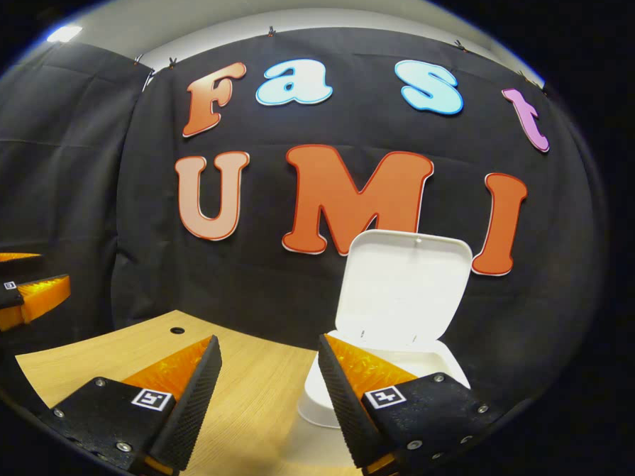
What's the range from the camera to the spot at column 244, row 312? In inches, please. 26.5 inches
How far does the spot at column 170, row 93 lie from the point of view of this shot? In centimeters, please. 61.1 centimeters
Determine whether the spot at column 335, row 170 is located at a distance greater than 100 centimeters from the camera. no
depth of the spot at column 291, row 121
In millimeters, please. 520 millimeters
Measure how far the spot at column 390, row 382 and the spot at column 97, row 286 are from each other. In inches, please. 38.8 inches
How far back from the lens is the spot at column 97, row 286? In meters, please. 0.540 meters
